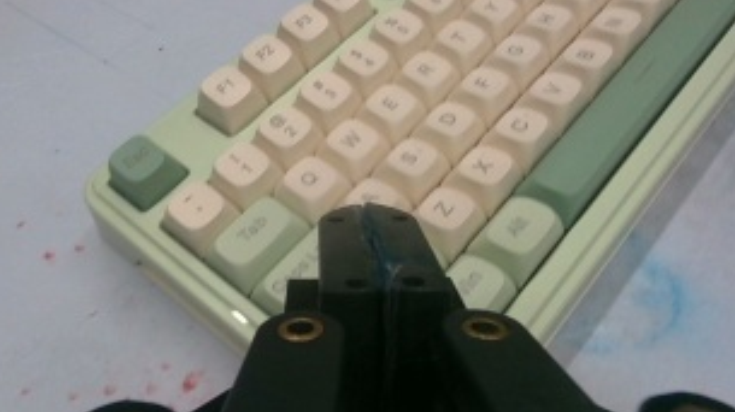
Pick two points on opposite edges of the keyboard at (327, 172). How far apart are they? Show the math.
Physical size ≈ 17.6 cm
Edge pixels: (97, 172), (668, 172)
Size in pixels = 668 - 97 = 571 px
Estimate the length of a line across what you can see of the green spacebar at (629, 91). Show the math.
Physical size ≈ 1.7 cm
Edge pixels: (612, 78), (657, 114)
Size in pixels = sqrt((657 - 612)^2 + (114 - 78)^2) = 58 px
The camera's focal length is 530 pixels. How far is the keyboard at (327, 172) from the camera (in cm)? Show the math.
Distance from the camera = focal length * physical size / size in pixels = 530 * 17.6 / 571 = 16.3 cm
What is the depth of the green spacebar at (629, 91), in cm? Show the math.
Distance from the camera = focal length * physical size / size in pixels = 530 * 1.7 / 58 = 15.5 cm
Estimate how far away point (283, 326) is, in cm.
8.1
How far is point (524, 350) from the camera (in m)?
0.075
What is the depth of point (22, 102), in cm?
24.6
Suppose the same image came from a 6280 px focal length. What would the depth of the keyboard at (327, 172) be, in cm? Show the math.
Distance from the camera = focal length * physical size / size in pixels = 6280 * 17.6 / 571 = 193.6 cm
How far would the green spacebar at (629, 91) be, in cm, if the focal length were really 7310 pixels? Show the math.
Distance from the camera = focal length * physical size / size in pixels = 7310 * 1.7 / 58 = 214.3 cm
